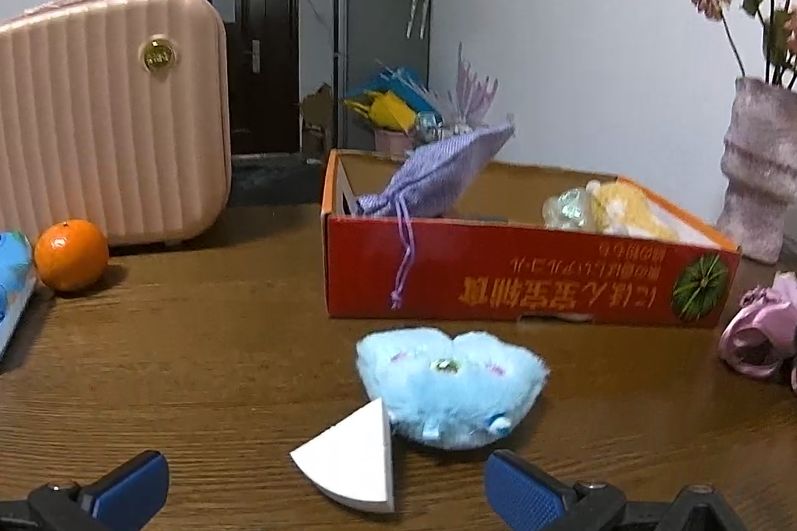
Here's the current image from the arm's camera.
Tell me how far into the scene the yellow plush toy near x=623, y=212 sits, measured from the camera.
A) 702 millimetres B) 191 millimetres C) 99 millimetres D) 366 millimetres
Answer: D) 366 millimetres
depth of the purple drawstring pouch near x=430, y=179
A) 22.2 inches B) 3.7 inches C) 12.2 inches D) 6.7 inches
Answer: C) 12.2 inches
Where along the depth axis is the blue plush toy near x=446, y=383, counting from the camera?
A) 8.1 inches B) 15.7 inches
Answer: A) 8.1 inches
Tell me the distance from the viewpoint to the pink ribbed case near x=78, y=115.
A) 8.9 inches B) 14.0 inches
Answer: B) 14.0 inches
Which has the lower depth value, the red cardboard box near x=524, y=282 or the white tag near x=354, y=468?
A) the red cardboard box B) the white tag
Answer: B) the white tag
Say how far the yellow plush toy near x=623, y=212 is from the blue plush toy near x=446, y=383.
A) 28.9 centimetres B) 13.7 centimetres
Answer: A) 28.9 centimetres
